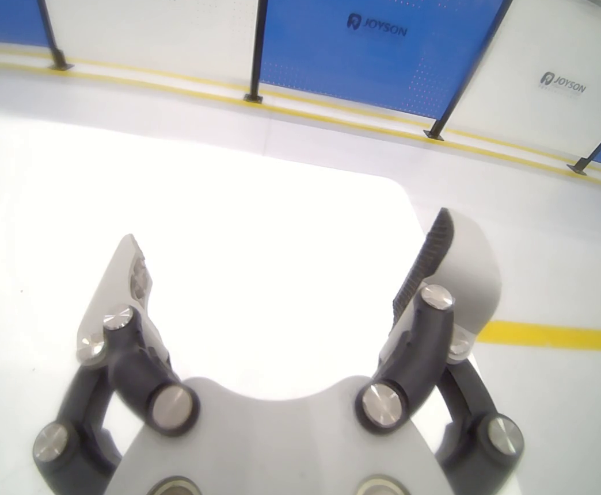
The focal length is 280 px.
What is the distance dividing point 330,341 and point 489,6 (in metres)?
2.314

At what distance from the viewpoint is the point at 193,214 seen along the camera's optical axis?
30.3cm

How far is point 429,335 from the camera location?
0.072 meters

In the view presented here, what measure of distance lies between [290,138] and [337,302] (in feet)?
5.345

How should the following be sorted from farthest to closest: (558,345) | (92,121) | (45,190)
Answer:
(92,121)
(558,345)
(45,190)

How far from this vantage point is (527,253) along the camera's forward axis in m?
1.489

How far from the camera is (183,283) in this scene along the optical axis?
248 millimetres

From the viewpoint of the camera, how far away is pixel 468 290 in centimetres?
7.9

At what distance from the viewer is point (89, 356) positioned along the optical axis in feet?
0.252

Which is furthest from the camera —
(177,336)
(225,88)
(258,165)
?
(225,88)

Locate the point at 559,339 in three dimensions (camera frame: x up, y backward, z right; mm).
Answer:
(-394, -1191, 1100)

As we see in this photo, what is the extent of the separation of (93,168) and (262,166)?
215 millimetres

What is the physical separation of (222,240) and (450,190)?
1786 millimetres

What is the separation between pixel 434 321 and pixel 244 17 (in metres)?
2.130

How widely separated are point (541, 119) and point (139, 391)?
116.19 inches

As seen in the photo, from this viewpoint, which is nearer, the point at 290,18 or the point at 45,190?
the point at 45,190

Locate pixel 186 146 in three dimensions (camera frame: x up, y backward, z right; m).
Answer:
(0.148, -0.386, -0.167)

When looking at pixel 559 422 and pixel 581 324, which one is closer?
pixel 559 422

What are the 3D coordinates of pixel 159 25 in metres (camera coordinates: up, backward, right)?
(1.450, -1.591, -0.921)

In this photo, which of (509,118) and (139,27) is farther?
(509,118)

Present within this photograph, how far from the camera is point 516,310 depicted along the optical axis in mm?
1239

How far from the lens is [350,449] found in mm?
57

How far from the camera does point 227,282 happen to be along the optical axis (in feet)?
0.844
